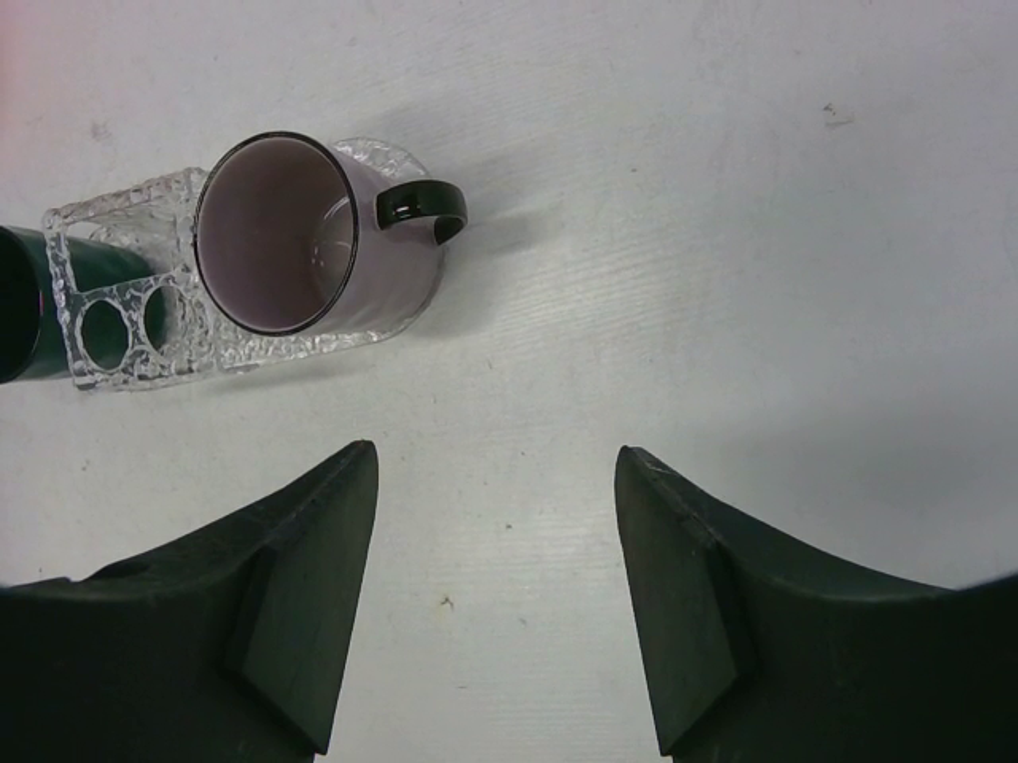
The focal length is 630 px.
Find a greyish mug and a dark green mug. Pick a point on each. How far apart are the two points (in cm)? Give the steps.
Greyish mug: at (309, 242), depth ≈ 34.6 cm
Dark green mug: at (34, 353), depth ≈ 32.9 cm
Difference in the image plane ≈ 15.5 cm
Depth difference = 34.6 - 32.9 = 1.7 cm
Straight-line distance = √(difference in the image plane² + depth difference²) = √(15.5² + 1.7²) = 15.6 cm
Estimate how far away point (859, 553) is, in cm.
28.3
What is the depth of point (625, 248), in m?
0.308
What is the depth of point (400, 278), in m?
0.295
